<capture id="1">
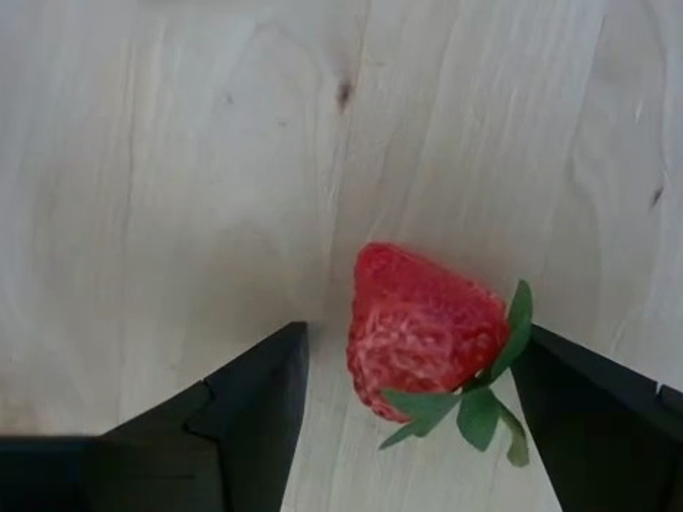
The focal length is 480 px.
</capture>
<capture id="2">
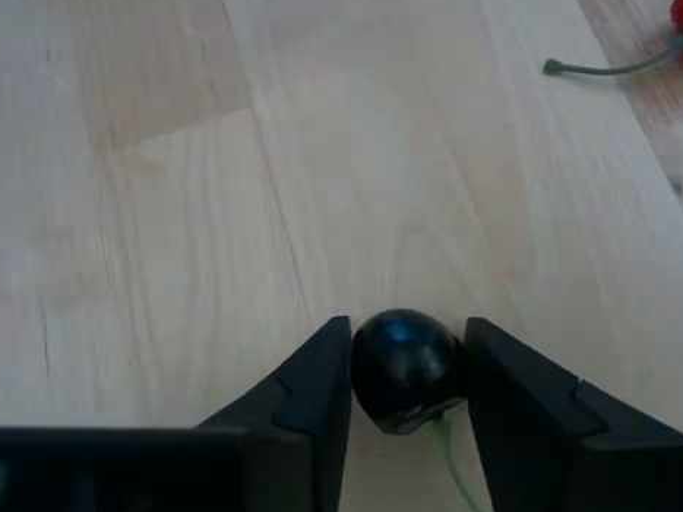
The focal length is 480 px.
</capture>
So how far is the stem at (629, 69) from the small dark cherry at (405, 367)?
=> About 9.9 cm.
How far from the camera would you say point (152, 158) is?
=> Looks like 12.8 cm.
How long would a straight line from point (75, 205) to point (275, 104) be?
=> About 6.0 cm, straight-line.
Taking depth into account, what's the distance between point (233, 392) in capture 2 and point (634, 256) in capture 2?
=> The distance is about 10.0 cm.
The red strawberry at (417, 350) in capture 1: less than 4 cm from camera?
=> no
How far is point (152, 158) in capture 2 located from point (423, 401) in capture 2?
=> That's roughly 9.4 cm.
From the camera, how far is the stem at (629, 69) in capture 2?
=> It's roughly 12.1 cm from the lens.
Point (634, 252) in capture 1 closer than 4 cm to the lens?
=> no
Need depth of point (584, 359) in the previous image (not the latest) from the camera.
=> I'd estimate 8.2 cm.
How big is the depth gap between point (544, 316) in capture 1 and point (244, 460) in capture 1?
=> by 2.7 cm
